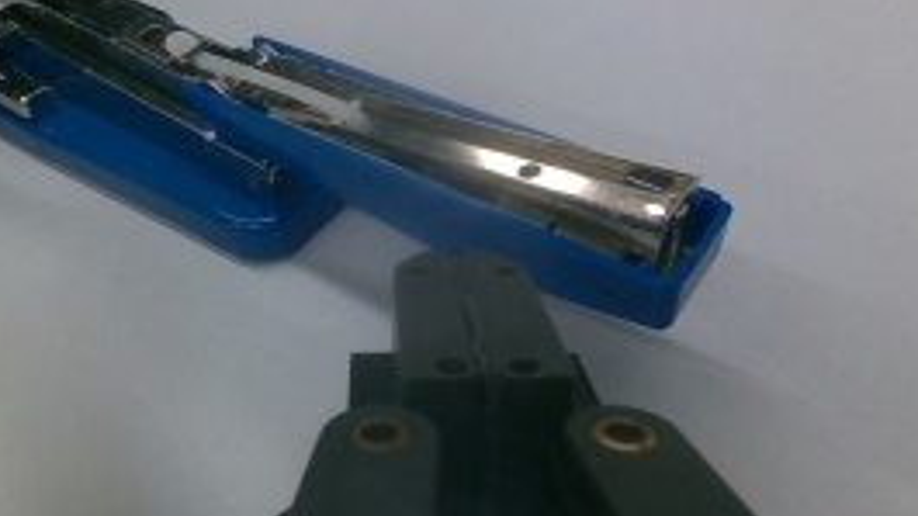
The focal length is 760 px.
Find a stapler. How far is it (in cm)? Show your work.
Pixel: (244, 136)
Edges: (287, 253), (352, 71)
Size in the image = √((352 - 287)² + (253 - 71)²) = 193 px
True size ≈ 4.3 cm
Depth = focal length × true size / size in the image = 760 × 4.3 / 193 = 16.9 cm
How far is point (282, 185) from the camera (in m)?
0.170
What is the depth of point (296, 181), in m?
0.173
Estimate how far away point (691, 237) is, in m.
0.125
